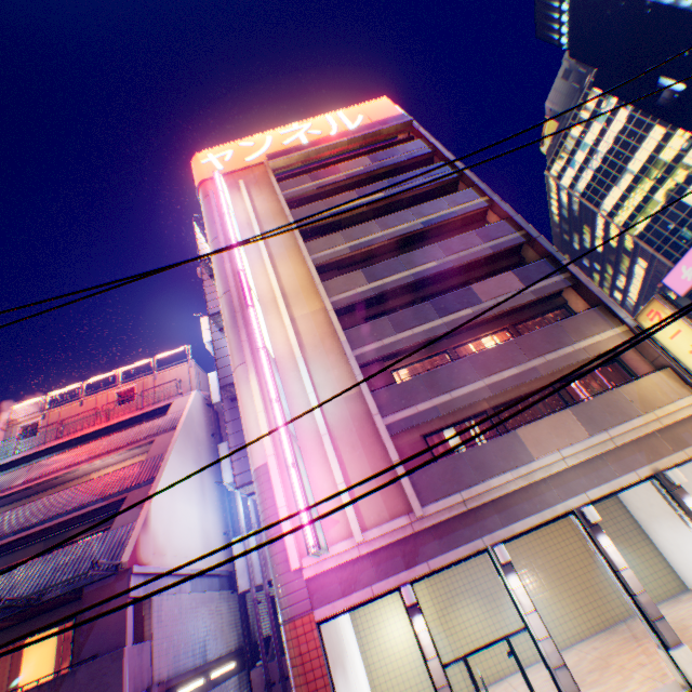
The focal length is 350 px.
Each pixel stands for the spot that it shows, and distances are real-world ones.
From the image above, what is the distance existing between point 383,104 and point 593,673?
32.8m

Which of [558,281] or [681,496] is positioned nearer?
[681,496]

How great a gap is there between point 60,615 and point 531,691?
1369 cm

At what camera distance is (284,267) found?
17656mm

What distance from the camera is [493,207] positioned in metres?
18.3

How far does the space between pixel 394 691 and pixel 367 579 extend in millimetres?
8384

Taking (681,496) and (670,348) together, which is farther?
(670,348)

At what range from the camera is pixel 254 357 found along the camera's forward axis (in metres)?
14.8

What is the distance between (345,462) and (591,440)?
8.03 metres

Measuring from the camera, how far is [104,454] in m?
16.8

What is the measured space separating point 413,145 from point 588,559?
80.2 ft

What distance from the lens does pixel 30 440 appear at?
20031 millimetres

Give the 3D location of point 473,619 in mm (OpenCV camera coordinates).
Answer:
(5491, 11799, 14953)

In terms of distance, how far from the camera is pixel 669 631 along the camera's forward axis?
866 centimetres

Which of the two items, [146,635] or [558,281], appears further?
[558,281]

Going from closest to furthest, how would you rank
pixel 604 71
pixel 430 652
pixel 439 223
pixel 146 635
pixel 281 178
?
pixel 430 652, pixel 146 635, pixel 439 223, pixel 281 178, pixel 604 71

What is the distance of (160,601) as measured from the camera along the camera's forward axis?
1092cm

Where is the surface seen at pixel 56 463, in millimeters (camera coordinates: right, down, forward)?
(-14459, 5865, 17297)

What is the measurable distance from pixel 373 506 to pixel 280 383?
5419 mm

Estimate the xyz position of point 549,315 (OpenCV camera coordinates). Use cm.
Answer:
(938, -142, 1592)

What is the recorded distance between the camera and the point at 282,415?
444 inches

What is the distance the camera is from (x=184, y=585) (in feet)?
40.7

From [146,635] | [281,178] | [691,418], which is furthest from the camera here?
[281,178]
